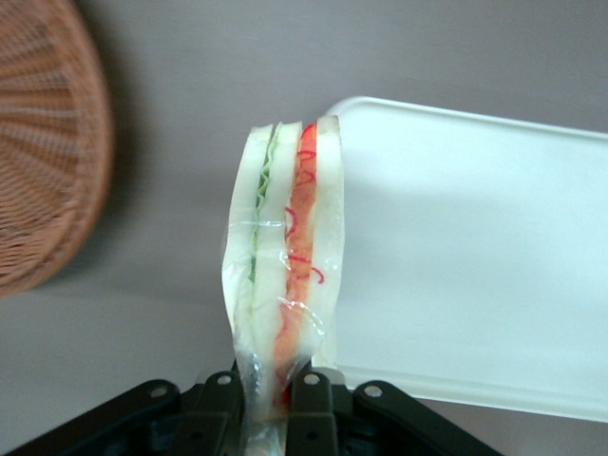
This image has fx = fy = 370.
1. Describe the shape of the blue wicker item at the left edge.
The wicker item is brown rather than blue, and its visible edge is rounded.
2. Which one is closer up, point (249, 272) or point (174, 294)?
Point (249, 272) is the nearer one.
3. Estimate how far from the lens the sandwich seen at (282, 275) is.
I'd estimate 0.130 m.
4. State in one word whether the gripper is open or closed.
Closed
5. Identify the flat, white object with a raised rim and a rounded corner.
It is a white tray.
